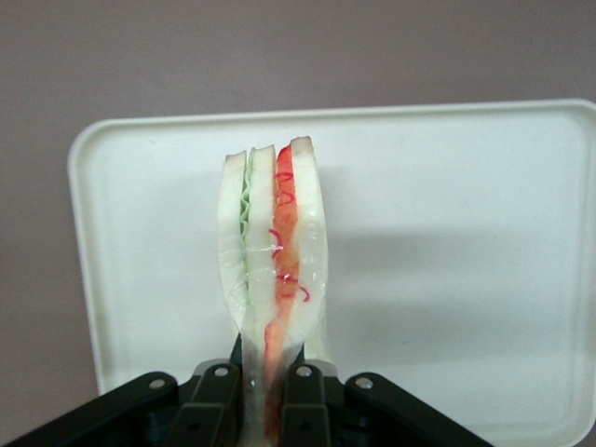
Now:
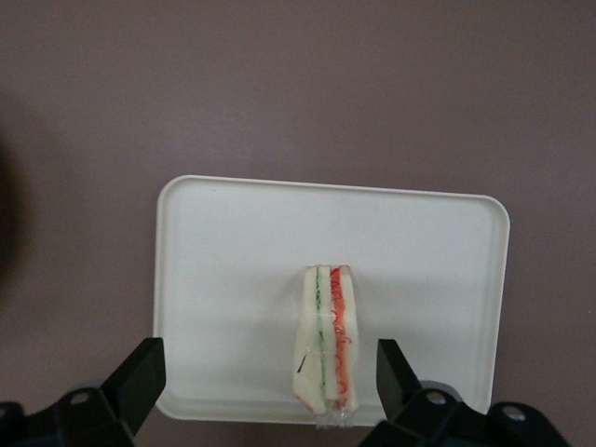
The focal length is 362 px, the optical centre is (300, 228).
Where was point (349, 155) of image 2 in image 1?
[351, 60]
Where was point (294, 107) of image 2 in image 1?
out of view
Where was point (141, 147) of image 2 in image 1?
[33, 87]
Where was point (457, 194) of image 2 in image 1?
[528, 103]
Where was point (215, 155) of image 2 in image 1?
[146, 87]
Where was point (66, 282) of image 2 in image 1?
out of view
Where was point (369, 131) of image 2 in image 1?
[379, 18]
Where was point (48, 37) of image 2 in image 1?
out of view
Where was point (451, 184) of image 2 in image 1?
[516, 90]
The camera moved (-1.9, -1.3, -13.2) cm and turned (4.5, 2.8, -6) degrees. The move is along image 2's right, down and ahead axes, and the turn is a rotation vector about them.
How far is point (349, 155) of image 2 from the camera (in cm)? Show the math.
Same point in image 1: (351, 60)
Lens distortion: small
Corrected for the turn = (351, 60) rotated by (-4.5, -2.8, 6) degrees = (347, 99)
Parallax in y = 99 - 155 = -56 px
Pixels from centre = 99 - 228 = -129 px
Depth = (focal length * move down - pixels from centre * move ahead) / parallax = (362 * (-1.3) - (-129) * (-13.2)) / (-56) = (-470.6 - 1702.8) / (-56) = -2173.4 / (-56) = 38.8 cm
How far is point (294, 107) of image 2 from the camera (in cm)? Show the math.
Same point in image 1: out of view, so can't triangulate
Estimated depth ≈ 38.3 cm
